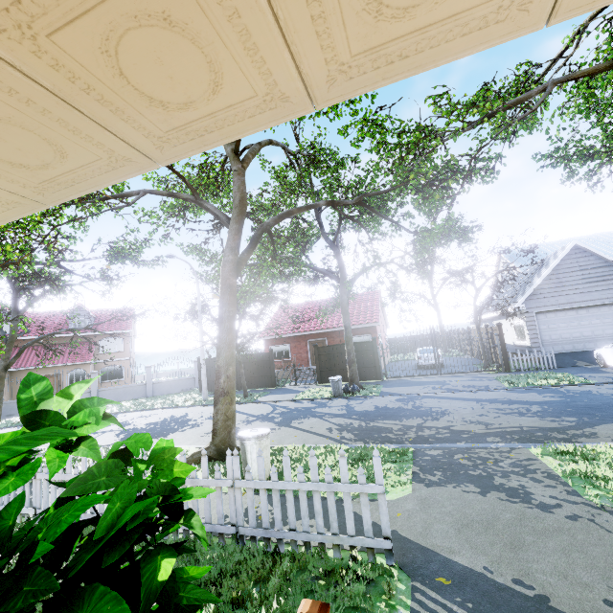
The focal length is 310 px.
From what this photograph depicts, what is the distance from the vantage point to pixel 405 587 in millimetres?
3066

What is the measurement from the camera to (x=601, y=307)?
1692 centimetres

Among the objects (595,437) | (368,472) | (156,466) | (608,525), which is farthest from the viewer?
(595,437)

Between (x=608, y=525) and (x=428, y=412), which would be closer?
(x=608, y=525)

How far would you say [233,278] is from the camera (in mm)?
8297

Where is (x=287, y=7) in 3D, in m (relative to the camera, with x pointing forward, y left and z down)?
(1.09, 0.07, -1.06)

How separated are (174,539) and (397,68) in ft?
17.4

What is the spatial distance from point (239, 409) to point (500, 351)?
14.1 meters

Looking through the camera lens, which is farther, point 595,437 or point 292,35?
point 595,437

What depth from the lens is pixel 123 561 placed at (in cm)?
242

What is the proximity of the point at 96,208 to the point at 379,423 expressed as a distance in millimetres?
13706

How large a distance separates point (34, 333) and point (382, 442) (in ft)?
118

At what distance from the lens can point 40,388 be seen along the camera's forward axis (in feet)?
8.13

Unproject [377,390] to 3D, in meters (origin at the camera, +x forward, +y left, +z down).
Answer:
(15.41, -3.59, 4.21)

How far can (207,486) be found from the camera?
13.9 feet

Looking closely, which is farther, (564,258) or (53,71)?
(564,258)

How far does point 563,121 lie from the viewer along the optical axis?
326 inches

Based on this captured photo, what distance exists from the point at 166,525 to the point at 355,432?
735cm

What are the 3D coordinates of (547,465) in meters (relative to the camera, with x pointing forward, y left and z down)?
(5.46, -4.29, 2.84)

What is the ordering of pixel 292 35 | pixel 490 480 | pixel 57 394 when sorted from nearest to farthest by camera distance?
pixel 292 35
pixel 57 394
pixel 490 480

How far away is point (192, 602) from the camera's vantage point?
201 cm

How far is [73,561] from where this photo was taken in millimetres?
1802

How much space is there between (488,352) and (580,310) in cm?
537
